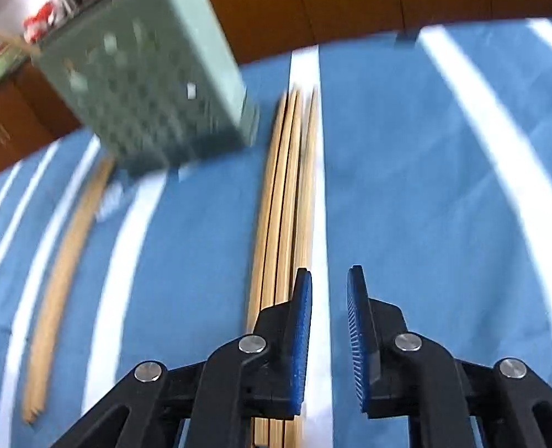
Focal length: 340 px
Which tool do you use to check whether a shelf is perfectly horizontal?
A spirit level
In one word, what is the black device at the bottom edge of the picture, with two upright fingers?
Gripper
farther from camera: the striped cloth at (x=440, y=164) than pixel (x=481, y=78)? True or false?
False.
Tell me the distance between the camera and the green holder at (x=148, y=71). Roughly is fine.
~20 cm.
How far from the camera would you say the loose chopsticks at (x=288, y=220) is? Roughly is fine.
~19 cm.
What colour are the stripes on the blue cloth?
The stripes on the cloth are white.
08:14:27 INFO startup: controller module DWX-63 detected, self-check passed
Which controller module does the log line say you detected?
Module DWX-63
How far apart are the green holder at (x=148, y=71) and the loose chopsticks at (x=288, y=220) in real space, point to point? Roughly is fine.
~13 cm.
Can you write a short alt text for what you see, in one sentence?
A black gripper reaches toward thin wooden sticks lying on a striped cloth beside a green container.
